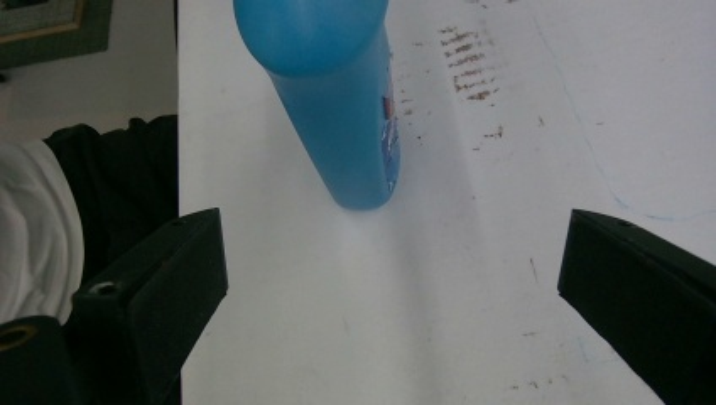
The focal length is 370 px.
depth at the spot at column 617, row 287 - 7.8 cm
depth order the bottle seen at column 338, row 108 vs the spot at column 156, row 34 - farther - the spot at column 156, row 34
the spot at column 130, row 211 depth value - 39.2 cm
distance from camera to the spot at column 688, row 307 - 6.3 cm
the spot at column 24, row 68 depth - 126.5 cm
